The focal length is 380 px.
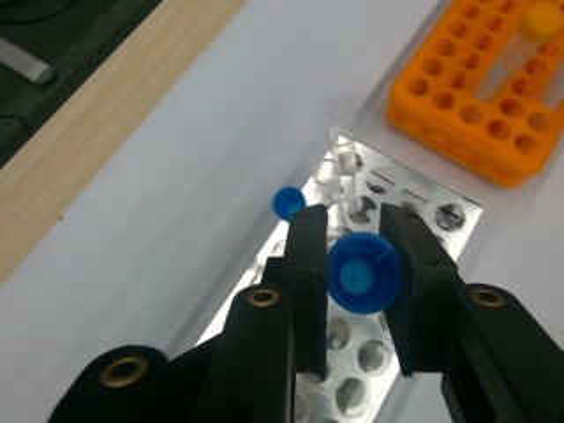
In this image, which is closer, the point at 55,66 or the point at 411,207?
the point at 411,207

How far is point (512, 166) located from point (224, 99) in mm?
245

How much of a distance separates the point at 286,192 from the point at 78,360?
0.715 feet

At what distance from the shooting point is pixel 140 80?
39.7 cm

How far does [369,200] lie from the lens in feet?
0.756

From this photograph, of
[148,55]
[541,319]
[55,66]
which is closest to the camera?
[541,319]

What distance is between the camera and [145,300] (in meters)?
0.300

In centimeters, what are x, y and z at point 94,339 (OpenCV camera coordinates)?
(-13.8, 9.5, 29.4)

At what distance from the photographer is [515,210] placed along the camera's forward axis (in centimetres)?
29.2

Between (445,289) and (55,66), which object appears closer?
(445,289)

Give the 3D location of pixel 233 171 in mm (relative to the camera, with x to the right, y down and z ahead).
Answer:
(-40, -34, 328)

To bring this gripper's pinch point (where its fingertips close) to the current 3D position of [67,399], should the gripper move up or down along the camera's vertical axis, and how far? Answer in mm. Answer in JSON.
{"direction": "down", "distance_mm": 19}

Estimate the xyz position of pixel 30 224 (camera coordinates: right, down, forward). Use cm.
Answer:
(-22.0, 1.2, 35.6)

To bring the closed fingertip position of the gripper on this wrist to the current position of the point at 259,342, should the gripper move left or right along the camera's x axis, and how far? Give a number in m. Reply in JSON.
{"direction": "left", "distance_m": 0.024}

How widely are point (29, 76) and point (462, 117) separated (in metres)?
1.363

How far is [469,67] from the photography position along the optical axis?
0.964 feet

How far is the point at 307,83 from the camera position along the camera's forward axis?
35.0cm

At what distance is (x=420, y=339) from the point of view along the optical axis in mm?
76

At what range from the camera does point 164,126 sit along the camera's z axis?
0.350m

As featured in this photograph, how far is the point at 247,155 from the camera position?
1.088ft

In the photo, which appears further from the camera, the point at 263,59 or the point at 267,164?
the point at 263,59

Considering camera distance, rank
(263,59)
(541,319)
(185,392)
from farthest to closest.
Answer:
(263,59)
(541,319)
(185,392)

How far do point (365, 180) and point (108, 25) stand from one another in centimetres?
138.8

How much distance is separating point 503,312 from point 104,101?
41.1cm

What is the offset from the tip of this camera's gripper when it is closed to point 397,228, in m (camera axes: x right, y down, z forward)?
(0.008, -0.002, -0.020)

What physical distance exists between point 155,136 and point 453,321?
0.324 m

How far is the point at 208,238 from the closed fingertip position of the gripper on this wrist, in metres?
0.215
